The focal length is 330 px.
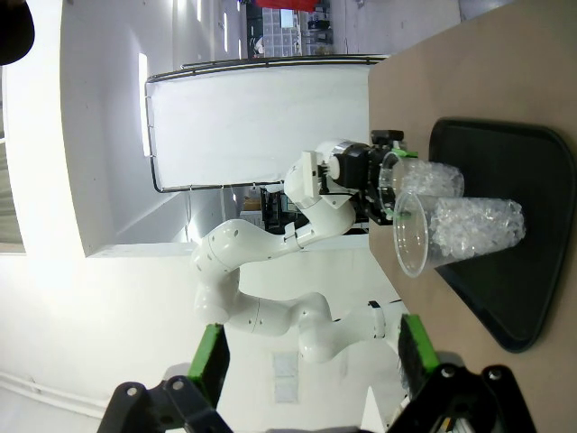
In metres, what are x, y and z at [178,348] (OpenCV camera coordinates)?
(-0.839, 0.929, 2.227)

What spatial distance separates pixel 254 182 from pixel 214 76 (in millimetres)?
904

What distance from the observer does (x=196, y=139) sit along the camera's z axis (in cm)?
239.7

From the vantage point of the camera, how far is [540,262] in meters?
0.28

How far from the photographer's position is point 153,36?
3.10 meters

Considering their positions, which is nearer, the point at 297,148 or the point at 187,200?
the point at 297,148

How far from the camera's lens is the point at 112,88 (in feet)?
7.94

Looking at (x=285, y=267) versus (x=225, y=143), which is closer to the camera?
(x=285, y=267)

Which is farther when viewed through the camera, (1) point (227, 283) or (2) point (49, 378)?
(2) point (49, 378)

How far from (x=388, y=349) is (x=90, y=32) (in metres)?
3.50

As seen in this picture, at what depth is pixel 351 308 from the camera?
6.803 feet

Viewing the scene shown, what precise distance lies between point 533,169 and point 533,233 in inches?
2.83

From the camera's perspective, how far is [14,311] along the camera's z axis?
84.59 inches

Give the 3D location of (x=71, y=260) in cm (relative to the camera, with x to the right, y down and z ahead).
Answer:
(-164.0, 25.9, 204.5)

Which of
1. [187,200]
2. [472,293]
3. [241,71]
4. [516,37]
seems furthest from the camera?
[187,200]

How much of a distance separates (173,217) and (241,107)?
2.22 metres

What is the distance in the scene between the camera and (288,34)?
6.49 m

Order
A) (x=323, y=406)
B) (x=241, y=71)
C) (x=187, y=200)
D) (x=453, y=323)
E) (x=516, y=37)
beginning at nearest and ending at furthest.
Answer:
(x=516, y=37)
(x=453, y=323)
(x=241, y=71)
(x=323, y=406)
(x=187, y=200)

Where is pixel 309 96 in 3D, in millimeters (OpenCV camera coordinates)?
(157, -975, 2287)

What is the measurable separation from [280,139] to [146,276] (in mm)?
1401

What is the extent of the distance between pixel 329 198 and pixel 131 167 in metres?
2.85

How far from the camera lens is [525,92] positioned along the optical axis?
0.27m

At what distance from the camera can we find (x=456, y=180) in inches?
16.62
